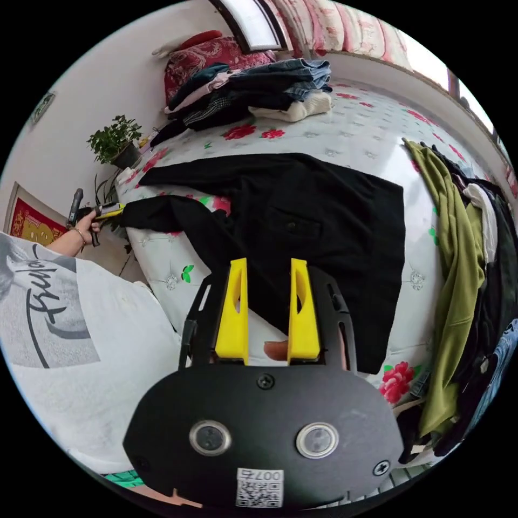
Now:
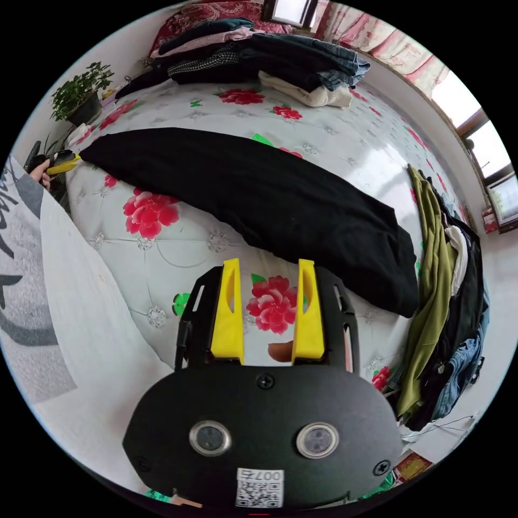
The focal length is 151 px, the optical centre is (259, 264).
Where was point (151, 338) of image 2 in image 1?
[165, 298]
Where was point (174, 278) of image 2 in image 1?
[185, 257]
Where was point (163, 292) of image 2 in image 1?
[178, 266]
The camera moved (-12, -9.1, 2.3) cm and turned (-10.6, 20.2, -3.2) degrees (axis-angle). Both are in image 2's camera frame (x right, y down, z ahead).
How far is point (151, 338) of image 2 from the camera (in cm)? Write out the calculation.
Same point in image 1: (165, 298)
Lens distortion: too large to triangulate
Estimated depth ≈ 16.6 cm
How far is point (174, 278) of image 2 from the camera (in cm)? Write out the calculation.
Same point in image 1: (185, 257)
Lens distortion: too large to triangulate
Estimated depth ≈ 18.5 cm
